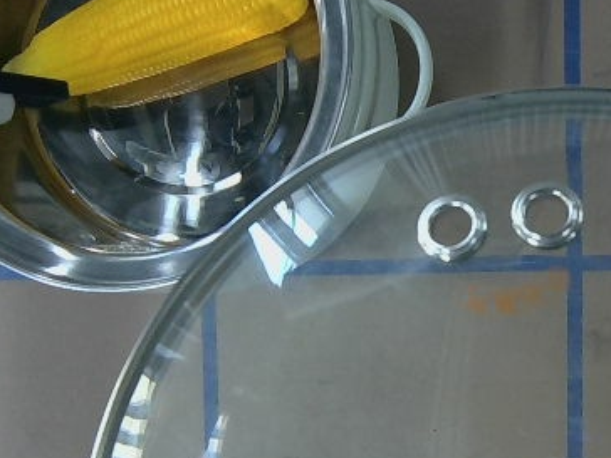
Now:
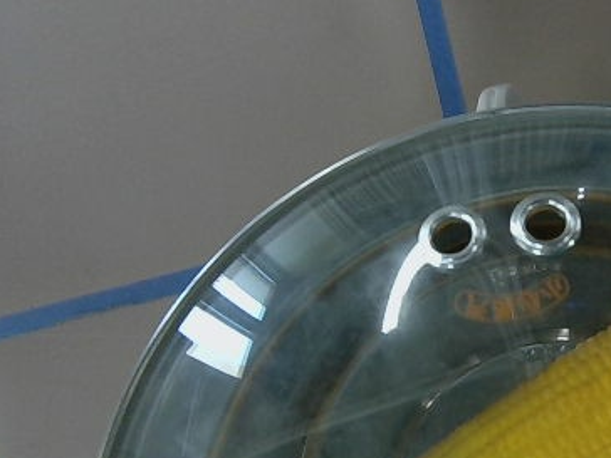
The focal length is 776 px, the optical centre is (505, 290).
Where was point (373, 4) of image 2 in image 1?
out of view
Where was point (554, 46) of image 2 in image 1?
out of view
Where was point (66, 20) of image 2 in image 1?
out of view
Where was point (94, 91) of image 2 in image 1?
out of view
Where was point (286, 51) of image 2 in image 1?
out of view
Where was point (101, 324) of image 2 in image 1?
out of view
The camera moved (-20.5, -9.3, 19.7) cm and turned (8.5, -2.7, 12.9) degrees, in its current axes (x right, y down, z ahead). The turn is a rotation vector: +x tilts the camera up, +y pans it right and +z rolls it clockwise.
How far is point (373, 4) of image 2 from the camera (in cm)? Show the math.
Match in image 1: out of view, so can't triangulate
Depth ≈ 34.1 cm
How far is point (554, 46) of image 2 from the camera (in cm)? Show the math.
Match in image 1: out of view, so can't triangulate
Depth ≈ 33.3 cm
